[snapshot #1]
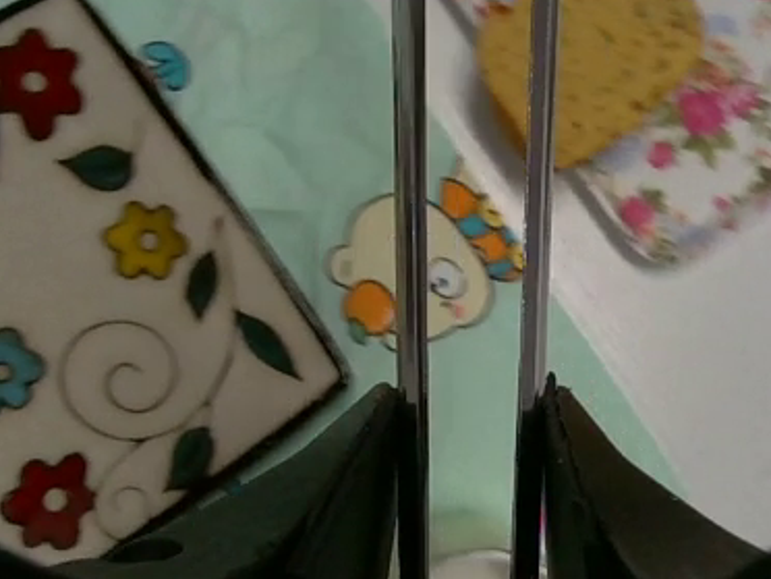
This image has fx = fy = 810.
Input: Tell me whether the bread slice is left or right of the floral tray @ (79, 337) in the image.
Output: right
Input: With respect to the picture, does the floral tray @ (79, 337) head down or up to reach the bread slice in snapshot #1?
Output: up
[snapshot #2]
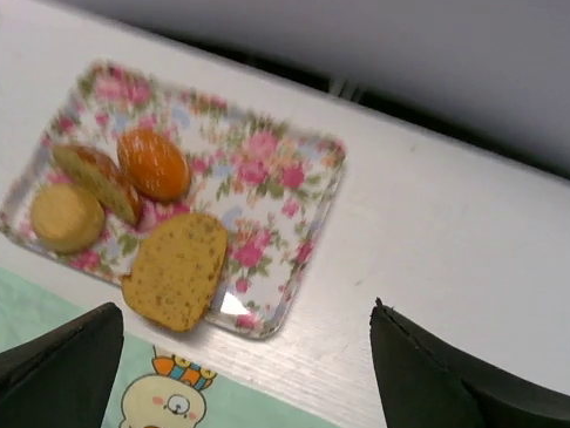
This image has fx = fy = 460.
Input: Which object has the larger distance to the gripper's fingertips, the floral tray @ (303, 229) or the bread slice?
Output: floral tray
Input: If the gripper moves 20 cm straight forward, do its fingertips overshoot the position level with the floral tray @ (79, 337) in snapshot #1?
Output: Yes.
